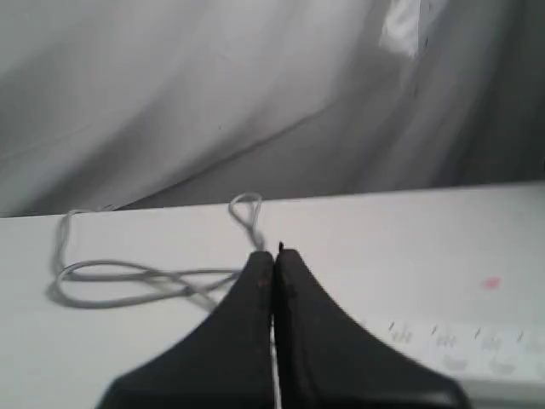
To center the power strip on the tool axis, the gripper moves 19.3 centimeters to the right and 19.8 centimeters down.
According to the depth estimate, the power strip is 36.4 centimeters from the camera.
